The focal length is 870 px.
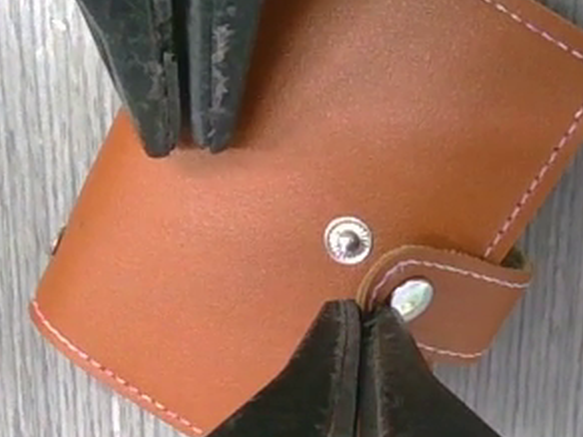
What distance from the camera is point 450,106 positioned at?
144 mm

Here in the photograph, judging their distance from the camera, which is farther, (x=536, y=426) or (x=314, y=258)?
(x=536, y=426)

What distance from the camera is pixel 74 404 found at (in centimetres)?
20.3

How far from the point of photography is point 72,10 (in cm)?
17.8

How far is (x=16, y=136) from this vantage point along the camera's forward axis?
188 millimetres

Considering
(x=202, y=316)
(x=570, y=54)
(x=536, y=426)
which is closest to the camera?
(x=570, y=54)

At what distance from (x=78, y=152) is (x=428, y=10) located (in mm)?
83

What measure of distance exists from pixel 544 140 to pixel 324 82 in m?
0.039

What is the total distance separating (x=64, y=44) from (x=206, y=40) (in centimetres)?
6.5

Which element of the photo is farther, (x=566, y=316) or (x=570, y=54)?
(x=566, y=316)

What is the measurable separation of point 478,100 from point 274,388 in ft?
0.213

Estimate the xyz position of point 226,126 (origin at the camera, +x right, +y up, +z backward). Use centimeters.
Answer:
(-1.0, 1.5, -14.6)

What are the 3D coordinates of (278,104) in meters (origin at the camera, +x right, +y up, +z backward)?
(-0.002, 0.020, -0.151)

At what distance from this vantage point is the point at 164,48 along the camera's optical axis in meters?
0.125

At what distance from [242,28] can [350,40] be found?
0.089ft

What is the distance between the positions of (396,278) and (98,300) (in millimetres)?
58

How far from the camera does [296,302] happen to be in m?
0.158

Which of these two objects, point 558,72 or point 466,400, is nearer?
point 558,72

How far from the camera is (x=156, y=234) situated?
0.531 feet

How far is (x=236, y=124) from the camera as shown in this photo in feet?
0.502

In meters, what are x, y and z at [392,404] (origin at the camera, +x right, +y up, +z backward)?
(0.011, -0.021, -0.096)

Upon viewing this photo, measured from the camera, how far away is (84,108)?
0.602 ft

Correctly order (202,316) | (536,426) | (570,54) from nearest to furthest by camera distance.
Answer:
(570,54), (202,316), (536,426)
